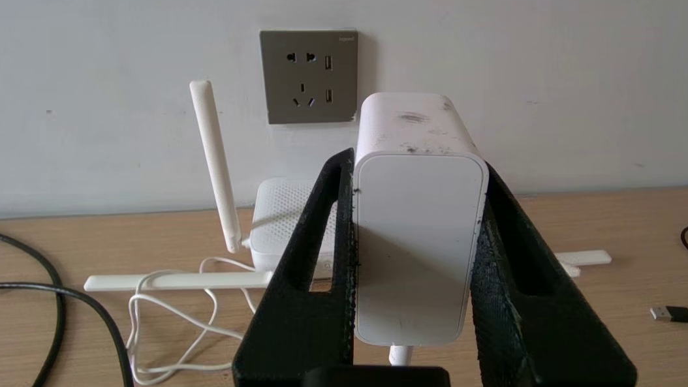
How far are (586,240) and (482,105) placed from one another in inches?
6.99

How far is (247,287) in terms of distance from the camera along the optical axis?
1.183ft

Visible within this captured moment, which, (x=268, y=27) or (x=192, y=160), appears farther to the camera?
(x=192, y=160)

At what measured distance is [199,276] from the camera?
14.41 inches

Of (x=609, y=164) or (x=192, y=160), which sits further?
(x=609, y=164)

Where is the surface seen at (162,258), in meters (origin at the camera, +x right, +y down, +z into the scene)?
(-0.171, 0.061, 0.413)

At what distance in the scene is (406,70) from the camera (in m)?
0.40

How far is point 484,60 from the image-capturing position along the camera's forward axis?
1.348 feet

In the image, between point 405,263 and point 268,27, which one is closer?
point 405,263

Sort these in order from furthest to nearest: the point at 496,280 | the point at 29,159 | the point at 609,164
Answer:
the point at 609,164, the point at 29,159, the point at 496,280

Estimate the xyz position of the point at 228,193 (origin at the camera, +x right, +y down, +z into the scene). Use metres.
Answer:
(-0.092, 0.000, 0.346)

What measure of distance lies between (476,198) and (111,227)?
0.44 meters

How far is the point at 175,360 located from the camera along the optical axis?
32.4cm

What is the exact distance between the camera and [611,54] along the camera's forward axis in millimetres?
426

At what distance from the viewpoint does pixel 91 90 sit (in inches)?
15.16

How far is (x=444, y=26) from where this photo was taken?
0.38 meters

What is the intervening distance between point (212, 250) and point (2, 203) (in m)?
0.23

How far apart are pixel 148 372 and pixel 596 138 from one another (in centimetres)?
51.5

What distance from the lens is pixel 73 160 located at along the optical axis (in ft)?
1.40

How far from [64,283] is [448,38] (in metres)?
0.41

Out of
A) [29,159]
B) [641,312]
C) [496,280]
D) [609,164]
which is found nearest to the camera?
[496,280]

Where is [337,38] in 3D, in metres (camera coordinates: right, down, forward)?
(-0.006, -0.134, 0.365)

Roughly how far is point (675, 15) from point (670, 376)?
13.90 inches
